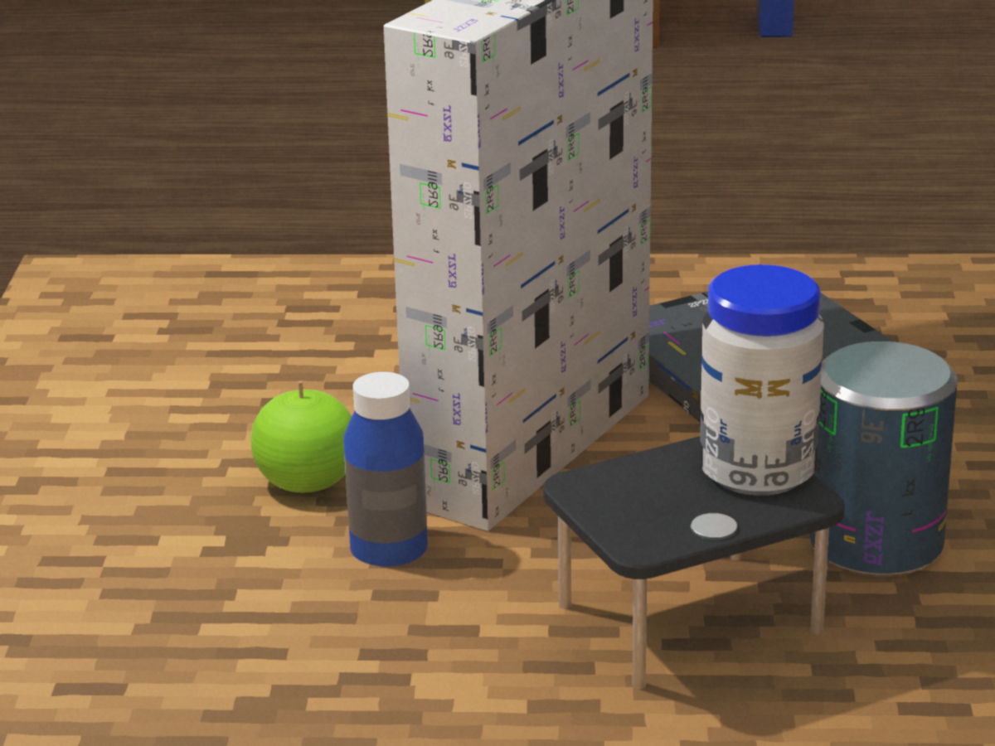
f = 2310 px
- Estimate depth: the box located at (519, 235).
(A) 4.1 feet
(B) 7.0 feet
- (A)
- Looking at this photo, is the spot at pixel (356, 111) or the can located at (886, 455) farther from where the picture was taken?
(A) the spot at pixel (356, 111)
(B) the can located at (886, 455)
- (A)
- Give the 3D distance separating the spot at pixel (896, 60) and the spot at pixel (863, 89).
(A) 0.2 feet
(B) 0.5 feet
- (B)
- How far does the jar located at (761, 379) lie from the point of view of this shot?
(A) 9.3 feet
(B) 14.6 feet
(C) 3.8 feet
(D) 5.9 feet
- (C)
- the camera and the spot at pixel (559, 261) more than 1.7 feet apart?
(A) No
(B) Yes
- (B)
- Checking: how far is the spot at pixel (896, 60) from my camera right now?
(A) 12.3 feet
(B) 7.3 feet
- (A)
